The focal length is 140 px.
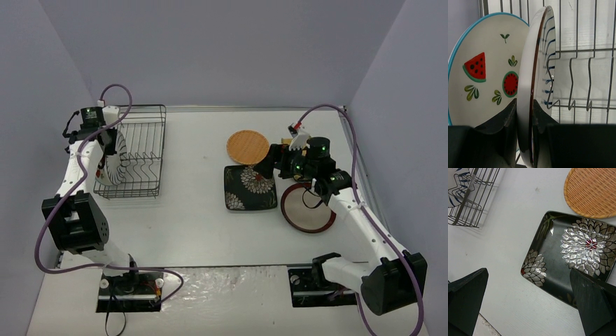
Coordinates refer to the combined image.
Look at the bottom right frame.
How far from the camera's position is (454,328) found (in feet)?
0.27

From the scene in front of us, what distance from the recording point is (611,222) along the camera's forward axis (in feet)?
1.00

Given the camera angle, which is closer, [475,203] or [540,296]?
[540,296]

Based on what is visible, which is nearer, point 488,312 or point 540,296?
point 540,296

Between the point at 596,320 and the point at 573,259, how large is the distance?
0.818ft

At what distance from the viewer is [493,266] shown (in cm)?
45.2

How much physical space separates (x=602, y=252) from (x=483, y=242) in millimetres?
381

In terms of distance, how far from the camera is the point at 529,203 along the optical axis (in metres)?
0.42

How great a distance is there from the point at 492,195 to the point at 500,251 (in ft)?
0.74

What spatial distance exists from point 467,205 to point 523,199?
0.919 ft

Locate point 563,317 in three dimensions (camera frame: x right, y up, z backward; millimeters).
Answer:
(74, -153, -322)

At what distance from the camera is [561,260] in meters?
0.34

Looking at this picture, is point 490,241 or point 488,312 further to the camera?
point 490,241

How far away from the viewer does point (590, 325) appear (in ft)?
0.33

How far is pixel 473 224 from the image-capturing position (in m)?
0.54

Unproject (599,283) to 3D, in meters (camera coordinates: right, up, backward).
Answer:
(0.047, -0.022, -0.096)

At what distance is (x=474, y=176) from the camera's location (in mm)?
400
